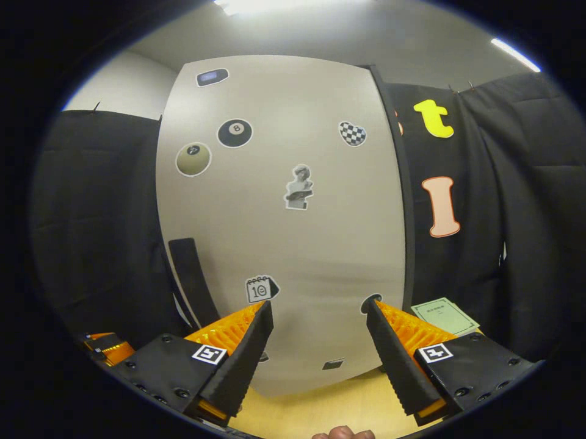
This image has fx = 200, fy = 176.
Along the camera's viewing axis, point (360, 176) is 10 in out.
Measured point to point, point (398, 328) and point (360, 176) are 9 in apart.
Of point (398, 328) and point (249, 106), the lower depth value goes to point (398, 328).
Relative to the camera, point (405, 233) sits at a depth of 11 in.
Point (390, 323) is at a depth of 4 in.
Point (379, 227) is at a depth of 11 in.
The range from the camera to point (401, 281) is 12 in.
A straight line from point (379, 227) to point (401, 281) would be 5 in long.
